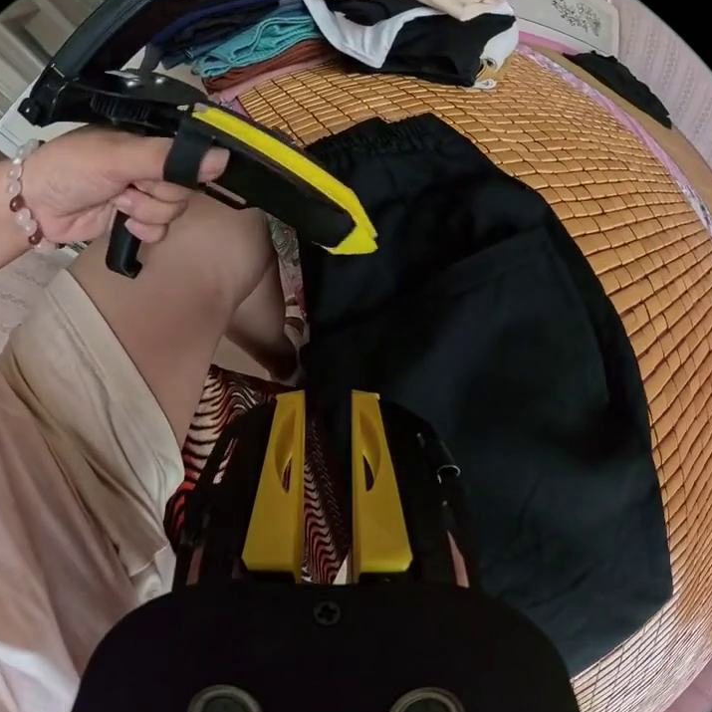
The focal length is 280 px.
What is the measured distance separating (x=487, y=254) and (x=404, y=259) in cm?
7.1

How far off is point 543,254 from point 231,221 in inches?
12.78

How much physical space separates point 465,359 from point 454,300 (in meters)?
0.047

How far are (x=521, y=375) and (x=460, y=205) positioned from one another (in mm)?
161

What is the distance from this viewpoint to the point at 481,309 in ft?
0.687

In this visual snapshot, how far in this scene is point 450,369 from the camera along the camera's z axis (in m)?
0.204

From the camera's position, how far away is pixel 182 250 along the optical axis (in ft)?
0.800

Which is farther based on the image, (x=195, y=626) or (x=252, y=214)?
(x=252, y=214)

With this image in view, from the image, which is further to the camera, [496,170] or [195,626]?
[496,170]

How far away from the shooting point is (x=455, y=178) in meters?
0.247

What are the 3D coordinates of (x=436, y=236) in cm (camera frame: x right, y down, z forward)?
(7.4, -10.8, 23.8)

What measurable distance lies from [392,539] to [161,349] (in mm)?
257

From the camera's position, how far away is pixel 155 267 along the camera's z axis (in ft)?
0.730

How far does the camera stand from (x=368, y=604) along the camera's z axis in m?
0.040

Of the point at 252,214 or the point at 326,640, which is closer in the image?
the point at 326,640

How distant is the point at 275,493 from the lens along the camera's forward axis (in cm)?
6.9

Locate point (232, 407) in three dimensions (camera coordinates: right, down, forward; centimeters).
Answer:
(-13.9, 5.7, 29.0)

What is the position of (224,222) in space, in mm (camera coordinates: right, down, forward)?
(-146, -158, 280)

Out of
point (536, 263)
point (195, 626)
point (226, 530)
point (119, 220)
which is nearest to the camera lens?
point (195, 626)

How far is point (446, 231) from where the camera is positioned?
0.776 ft

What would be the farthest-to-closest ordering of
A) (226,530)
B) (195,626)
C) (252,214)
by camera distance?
(252,214), (226,530), (195,626)

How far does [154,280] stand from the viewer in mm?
221

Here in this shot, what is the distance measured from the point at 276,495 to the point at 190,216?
12.23 inches
